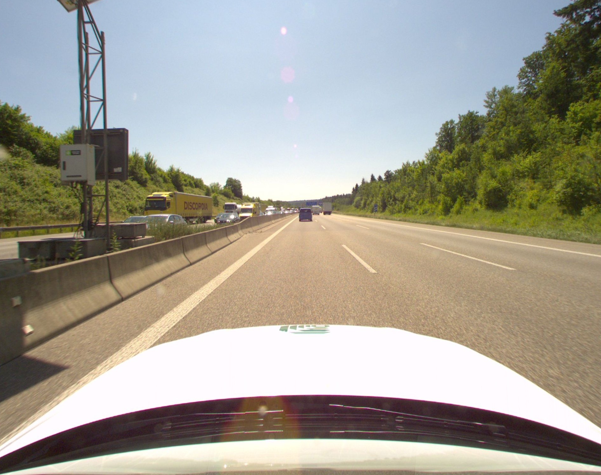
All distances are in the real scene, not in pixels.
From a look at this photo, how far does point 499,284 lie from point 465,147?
46421mm

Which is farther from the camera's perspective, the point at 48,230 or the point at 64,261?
the point at 48,230

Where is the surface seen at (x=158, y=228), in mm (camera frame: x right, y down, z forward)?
(-3917, -284, 8503)

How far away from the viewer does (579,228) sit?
15.4m

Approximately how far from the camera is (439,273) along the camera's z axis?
7231 mm

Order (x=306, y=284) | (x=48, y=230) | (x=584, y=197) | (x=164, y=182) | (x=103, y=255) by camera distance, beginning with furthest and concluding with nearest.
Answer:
1. (x=164, y=182)
2. (x=48, y=230)
3. (x=584, y=197)
4. (x=306, y=284)
5. (x=103, y=255)

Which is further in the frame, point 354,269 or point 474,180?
point 474,180

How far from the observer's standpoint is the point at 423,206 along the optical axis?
42079mm

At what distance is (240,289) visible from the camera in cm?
610

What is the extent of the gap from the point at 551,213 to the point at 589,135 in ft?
27.5

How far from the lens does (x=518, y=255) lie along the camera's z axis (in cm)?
950

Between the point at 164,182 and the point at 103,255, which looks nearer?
the point at 103,255

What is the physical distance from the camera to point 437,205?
4038 centimetres

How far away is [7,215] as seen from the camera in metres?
25.6

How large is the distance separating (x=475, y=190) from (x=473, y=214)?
633 cm

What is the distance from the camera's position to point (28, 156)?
3635 centimetres

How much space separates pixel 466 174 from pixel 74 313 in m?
39.6

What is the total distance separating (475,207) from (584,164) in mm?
9214

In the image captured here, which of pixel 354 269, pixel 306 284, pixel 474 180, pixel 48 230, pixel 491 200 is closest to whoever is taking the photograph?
pixel 306 284

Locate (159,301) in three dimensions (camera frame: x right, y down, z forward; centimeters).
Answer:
(-241, 106, 539)

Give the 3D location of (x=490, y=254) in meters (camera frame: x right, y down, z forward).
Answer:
(6.01, 0.51, 9.78)

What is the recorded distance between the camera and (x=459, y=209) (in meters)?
33.1

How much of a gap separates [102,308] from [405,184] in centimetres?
5674
